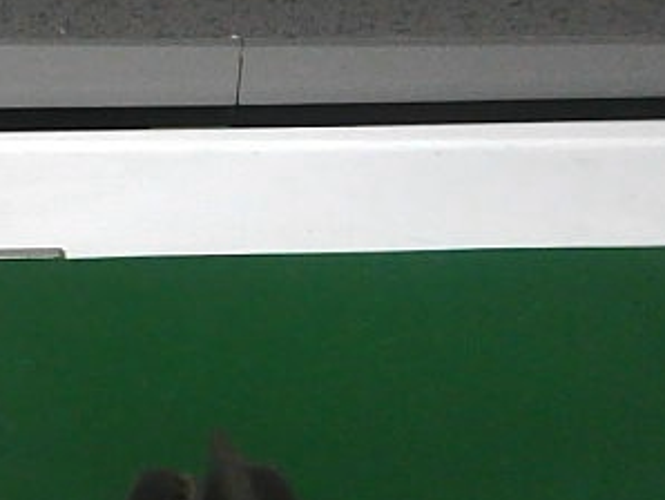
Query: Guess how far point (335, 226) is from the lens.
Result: about 53.9 cm
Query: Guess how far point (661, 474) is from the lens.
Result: about 36.3 cm
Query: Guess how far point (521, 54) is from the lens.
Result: about 59.5 cm
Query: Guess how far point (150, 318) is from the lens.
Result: about 38.5 cm
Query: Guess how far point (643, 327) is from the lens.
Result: about 41.1 cm
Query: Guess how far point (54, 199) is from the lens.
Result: about 52.9 cm
